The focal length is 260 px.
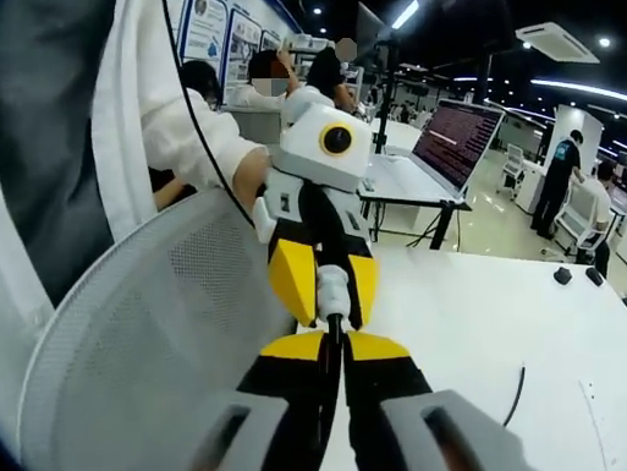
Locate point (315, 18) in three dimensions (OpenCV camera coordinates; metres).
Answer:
(-0.070, -3.962, 3.524)

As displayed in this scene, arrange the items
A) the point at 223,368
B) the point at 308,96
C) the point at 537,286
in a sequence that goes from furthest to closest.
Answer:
the point at 537,286, the point at 223,368, the point at 308,96

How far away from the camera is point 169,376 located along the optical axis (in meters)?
0.191

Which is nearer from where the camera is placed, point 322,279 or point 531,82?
point 322,279

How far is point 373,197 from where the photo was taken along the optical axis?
20.85 inches

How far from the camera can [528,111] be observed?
359.4cm

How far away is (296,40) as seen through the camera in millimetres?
3455

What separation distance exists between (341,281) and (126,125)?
0.238 meters

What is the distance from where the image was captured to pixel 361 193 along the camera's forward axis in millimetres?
535

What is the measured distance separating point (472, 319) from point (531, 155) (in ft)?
17.934

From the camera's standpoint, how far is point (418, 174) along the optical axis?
678mm

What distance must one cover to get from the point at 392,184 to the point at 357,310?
0.518m

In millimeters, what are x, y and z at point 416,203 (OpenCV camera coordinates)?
(227, -70, 538)

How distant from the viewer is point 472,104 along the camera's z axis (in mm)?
528

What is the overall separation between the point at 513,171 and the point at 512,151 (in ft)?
1.196

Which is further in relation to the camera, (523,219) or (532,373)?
(523,219)

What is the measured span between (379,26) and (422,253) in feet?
4.561

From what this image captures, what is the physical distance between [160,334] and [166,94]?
10.77 inches

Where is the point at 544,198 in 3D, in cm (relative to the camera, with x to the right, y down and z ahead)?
(291.5, -41.9, 227.5)

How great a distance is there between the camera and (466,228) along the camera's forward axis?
7.655 feet

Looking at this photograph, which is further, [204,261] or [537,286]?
[537,286]

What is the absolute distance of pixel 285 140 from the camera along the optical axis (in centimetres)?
17.8

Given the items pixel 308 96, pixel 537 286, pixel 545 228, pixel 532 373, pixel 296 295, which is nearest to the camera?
pixel 296 295
